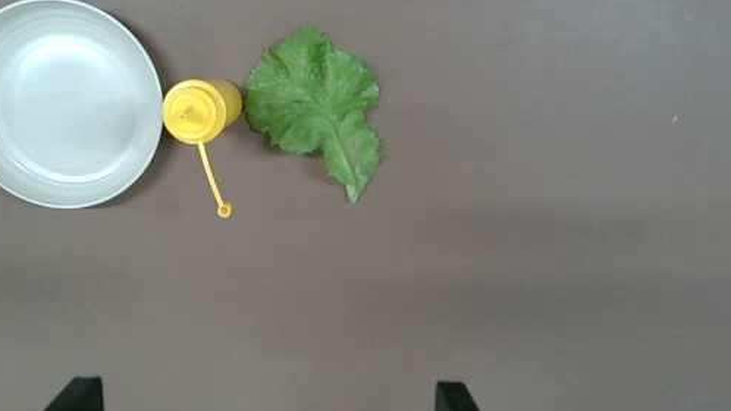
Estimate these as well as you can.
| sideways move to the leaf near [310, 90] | 1.3 cm right |
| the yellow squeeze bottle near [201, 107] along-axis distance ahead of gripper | 25.7 cm |
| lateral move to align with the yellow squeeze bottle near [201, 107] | 6.6 cm left |
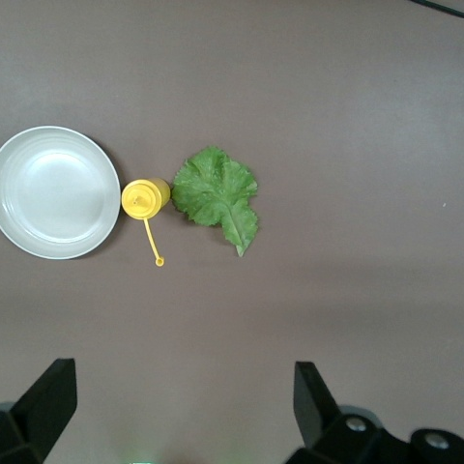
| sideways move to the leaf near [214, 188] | 1.6 cm right |
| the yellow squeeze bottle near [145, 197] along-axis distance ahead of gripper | 27.5 cm |
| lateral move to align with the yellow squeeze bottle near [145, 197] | 6.4 cm left |
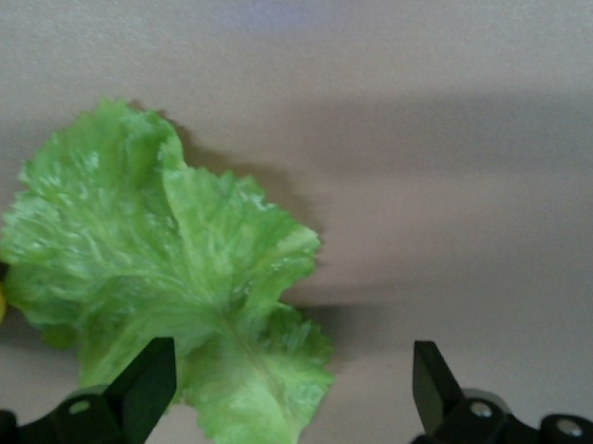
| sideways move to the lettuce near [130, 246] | 6.4 cm left |
